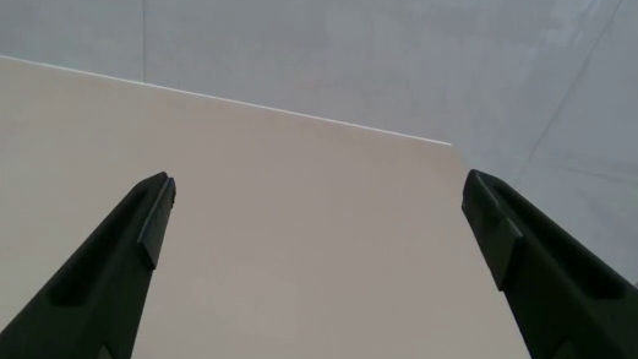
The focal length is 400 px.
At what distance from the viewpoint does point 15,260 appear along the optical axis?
1.066ft

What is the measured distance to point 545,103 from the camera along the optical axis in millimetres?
815

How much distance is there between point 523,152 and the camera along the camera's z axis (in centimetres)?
87.7

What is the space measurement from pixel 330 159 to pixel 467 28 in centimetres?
37.5

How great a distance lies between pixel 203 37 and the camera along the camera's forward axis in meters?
0.722

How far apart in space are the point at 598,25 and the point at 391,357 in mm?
708

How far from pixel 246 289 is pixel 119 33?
58.7 cm

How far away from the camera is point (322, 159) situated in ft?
1.862

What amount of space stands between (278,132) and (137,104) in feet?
0.684

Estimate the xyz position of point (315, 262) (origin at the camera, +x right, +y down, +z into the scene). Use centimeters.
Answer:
(-0.5, 8.6, 41.1)

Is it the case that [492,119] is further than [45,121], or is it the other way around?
[492,119]

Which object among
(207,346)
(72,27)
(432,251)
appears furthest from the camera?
(72,27)

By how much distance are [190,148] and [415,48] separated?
1.495ft

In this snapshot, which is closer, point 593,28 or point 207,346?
point 207,346

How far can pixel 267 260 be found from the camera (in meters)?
0.398

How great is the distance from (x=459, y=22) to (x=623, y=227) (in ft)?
2.123

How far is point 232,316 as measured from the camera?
340mm

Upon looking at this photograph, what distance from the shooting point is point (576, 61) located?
0.770 m

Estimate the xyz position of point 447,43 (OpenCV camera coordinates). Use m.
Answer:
(0.228, -0.243, 0.743)

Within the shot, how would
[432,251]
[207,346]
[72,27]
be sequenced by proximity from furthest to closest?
[72,27] > [432,251] > [207,346]

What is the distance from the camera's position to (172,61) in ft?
2.434

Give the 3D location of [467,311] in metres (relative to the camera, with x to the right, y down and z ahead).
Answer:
(0.149, 0.134, 0.412)

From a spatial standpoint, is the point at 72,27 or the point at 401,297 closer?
the point at 401,297
